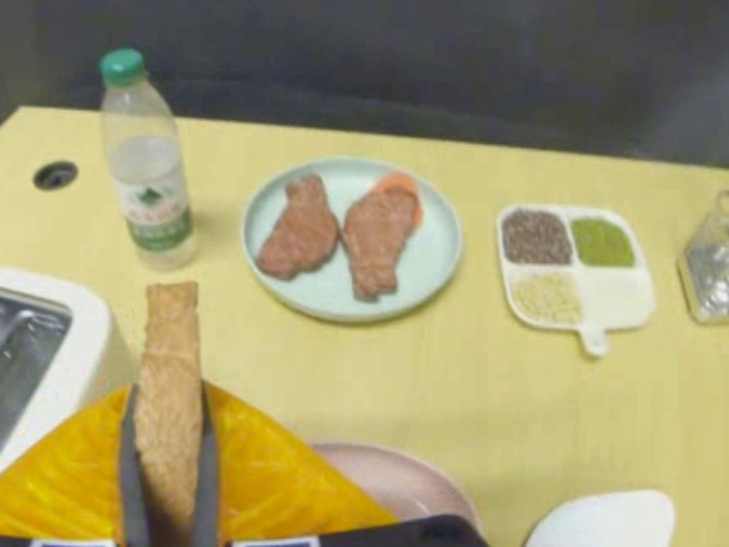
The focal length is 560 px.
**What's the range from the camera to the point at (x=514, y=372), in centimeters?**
Close to 45.1 cm.

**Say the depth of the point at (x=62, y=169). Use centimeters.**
I'd estimate 54.9 cm.

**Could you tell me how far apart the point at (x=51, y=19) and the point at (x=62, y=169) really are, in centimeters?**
~26.0 cm

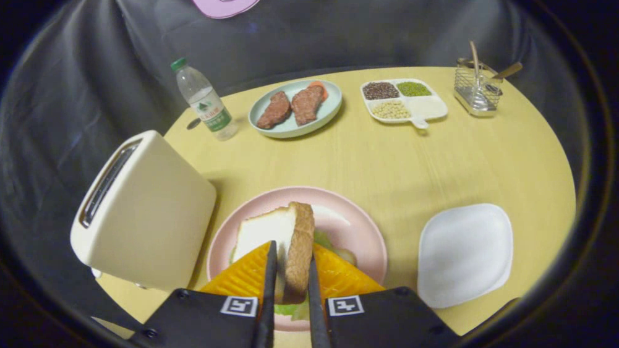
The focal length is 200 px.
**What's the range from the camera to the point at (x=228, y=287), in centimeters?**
Close to 8.2 cm.

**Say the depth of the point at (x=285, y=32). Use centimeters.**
I'd estimate 45.0 cm.

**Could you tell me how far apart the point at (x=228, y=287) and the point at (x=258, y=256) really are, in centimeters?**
~4.0 cm

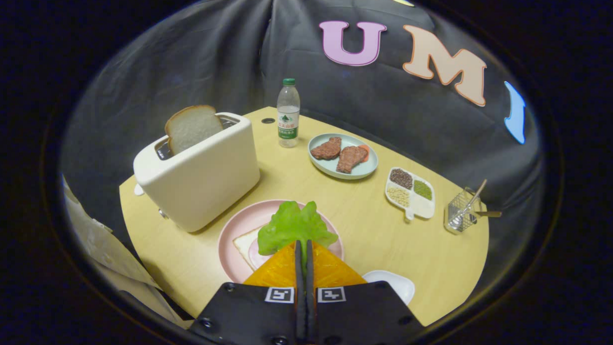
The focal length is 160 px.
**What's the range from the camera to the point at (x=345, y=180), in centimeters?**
Close to 39.8 cm.

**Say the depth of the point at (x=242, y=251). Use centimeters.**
I'd estimate 21.1 cm.

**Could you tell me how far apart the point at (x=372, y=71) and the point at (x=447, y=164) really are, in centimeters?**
~50.2 cm

